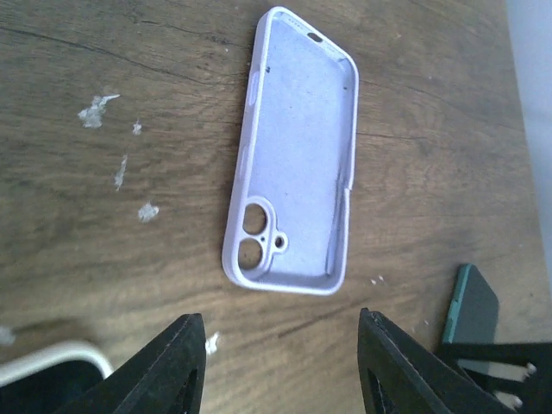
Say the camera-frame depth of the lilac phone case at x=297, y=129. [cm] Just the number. 19.4
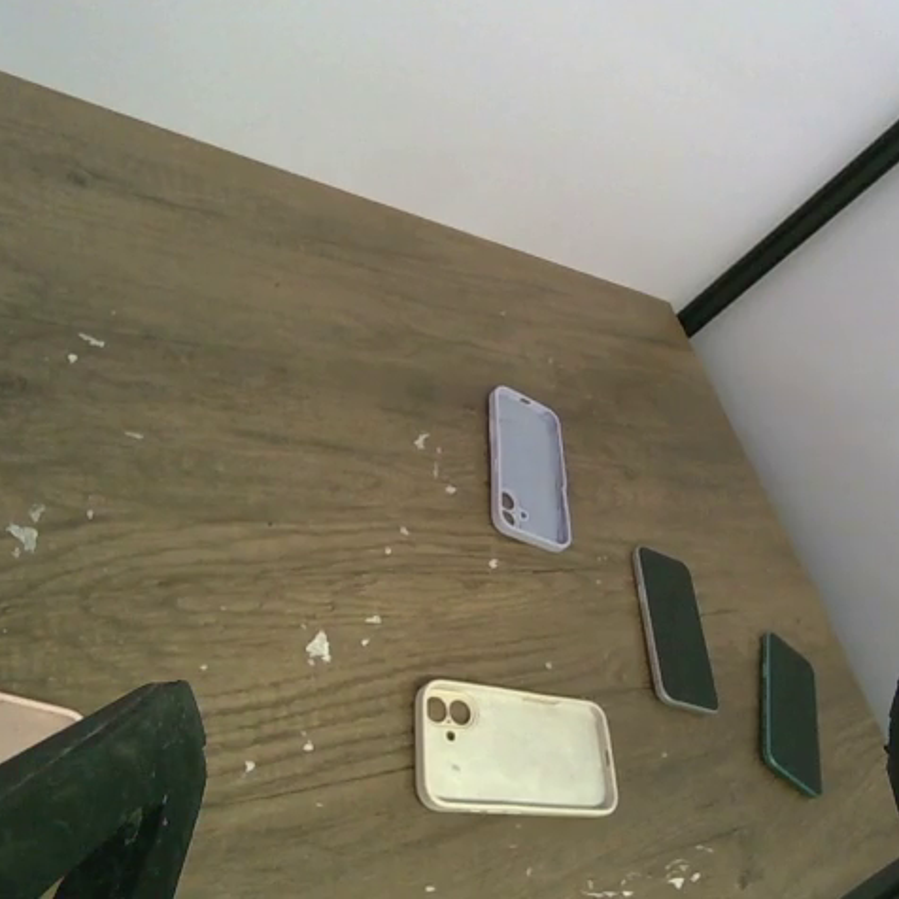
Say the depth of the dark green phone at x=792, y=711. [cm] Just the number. 68.6
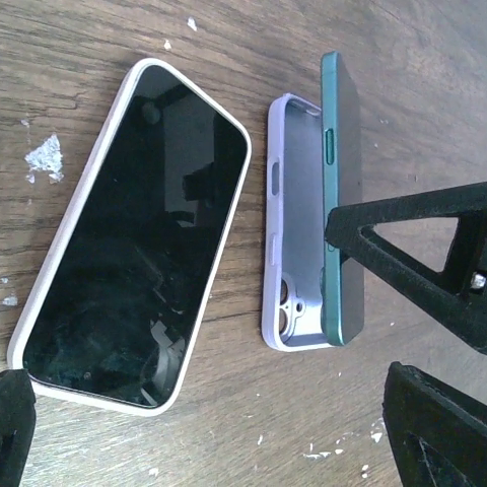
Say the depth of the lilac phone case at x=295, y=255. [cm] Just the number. 24.6
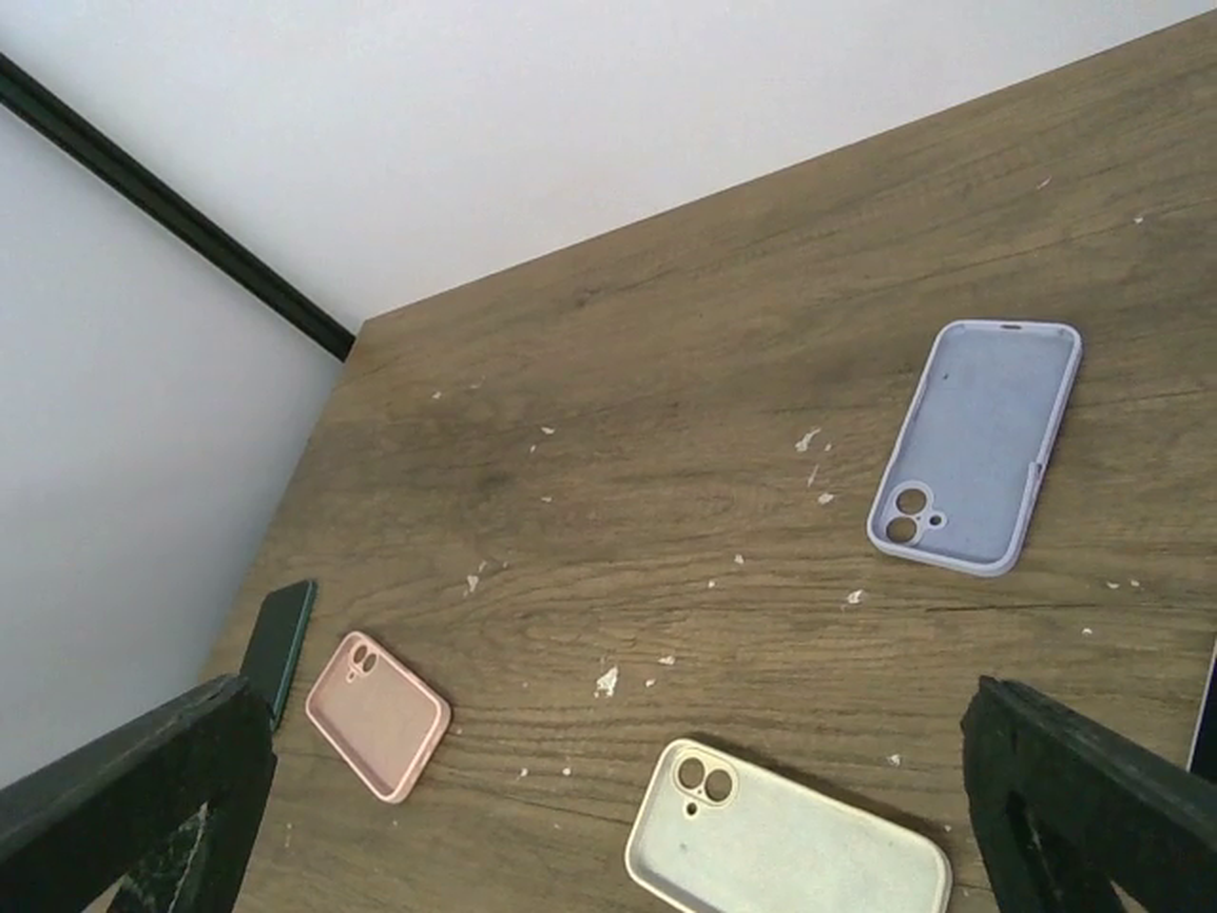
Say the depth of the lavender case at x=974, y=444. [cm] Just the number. 40.6
